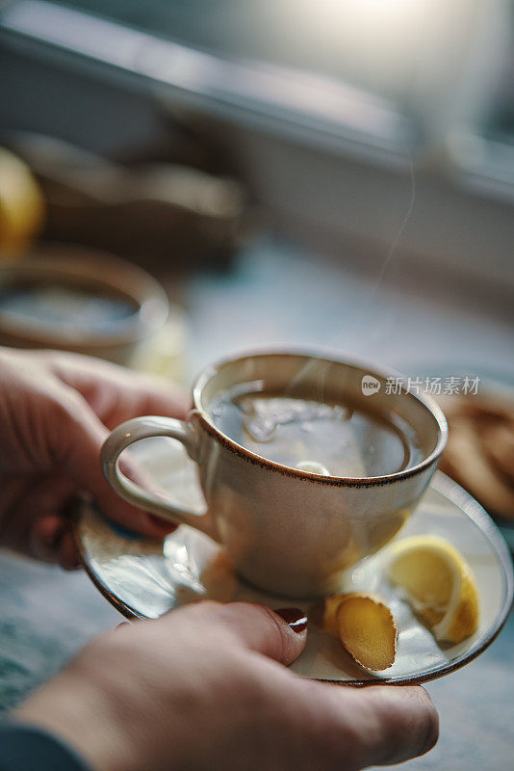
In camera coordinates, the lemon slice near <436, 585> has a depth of 39.5 cm.
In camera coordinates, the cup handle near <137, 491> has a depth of 39.1 cm.
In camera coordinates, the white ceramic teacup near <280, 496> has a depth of 36.0 cm.
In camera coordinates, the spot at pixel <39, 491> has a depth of 46.4 cm.
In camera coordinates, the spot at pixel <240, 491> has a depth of 36.9 cm.
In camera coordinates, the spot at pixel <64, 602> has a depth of 43.7 cm.
